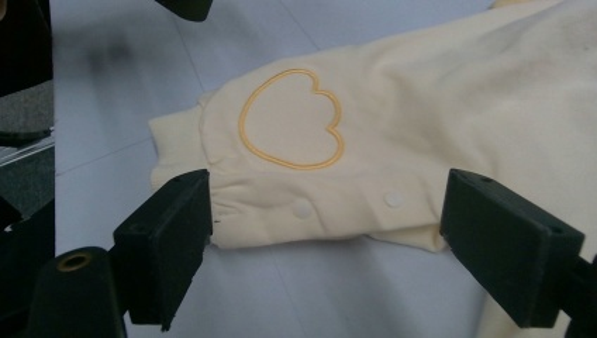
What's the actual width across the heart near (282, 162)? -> 0.056 meters or so.
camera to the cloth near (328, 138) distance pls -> I'd say 0.169 meters.
